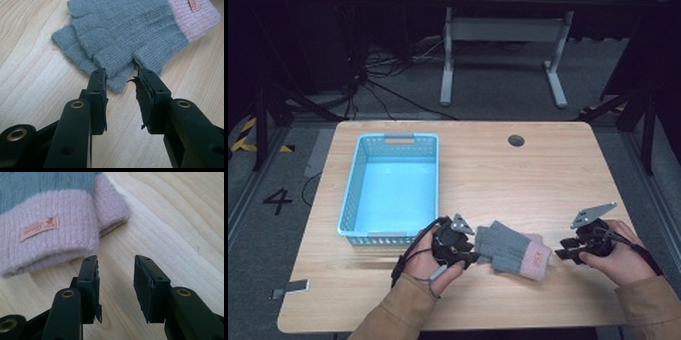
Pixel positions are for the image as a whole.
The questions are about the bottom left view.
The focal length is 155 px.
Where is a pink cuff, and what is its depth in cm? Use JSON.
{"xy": [45, 243], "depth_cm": 10.4}
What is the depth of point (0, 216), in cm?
12.2
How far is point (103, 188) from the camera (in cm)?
13.5
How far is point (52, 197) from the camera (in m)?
0.118
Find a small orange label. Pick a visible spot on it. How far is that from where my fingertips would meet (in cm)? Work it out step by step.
Where the fingertips would meet: pixel (114, 269), depth ~ 11.2 cm
Small orange label: pixel (40, 229), depth ~ 10.8 cm
Forward = object depth - fingertip depth = 10.8 - 11.2 = -0.4 cm
Right of the fingertips ~ -5.3 cm
Down from the fingertips ~ -2.8 cm
Straight-line distance = sqrt(forward**2 + right**2 + down**2) = sqrt((-0.4)**2 + (-5.3)**2 + (-2.8)**2) = 6.0 cm
